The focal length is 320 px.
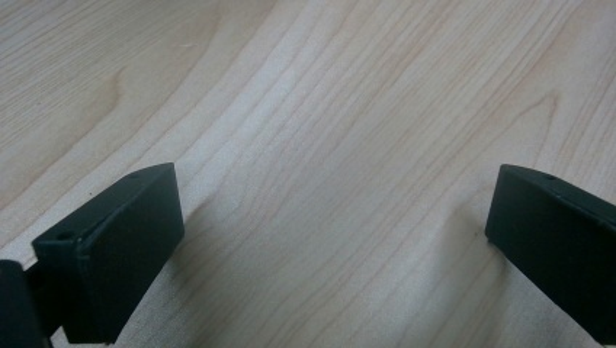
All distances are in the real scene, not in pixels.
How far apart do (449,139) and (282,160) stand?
79mm

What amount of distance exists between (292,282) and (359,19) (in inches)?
5.53

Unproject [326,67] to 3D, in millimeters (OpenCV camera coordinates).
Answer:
(9, -55, 163)

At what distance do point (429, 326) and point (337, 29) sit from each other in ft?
0.49

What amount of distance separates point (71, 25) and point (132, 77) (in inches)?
1.88

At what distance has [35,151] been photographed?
0.14 metres

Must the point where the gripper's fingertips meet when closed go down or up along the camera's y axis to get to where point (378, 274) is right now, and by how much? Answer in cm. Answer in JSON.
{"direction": "down", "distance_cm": 3.4}

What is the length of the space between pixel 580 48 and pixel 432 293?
0.16 m

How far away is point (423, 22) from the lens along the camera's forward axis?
17.3 centimetres

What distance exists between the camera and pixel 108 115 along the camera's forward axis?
0.15m

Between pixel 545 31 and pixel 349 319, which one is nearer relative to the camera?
pixel 349 319

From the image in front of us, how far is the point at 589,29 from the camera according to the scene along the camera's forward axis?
0.569 ft

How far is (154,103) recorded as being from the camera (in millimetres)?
154

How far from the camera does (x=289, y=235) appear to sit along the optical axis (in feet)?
0.43

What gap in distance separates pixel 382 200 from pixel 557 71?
0.12 meters

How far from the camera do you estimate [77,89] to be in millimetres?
151

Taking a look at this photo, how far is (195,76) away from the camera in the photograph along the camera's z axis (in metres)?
0.16

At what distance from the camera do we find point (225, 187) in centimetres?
13.9

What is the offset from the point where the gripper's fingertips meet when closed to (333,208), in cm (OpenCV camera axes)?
(0.1, 0.7, 2.3)

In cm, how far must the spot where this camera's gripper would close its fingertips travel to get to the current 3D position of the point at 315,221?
2.5

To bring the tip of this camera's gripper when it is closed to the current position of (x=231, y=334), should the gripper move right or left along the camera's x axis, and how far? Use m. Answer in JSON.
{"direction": "left", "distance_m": 0.039}

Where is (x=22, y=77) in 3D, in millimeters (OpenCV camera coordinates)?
(-138, -47, 152)

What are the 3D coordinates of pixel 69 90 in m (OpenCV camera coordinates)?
(-0.115, -0.040, 0.151)
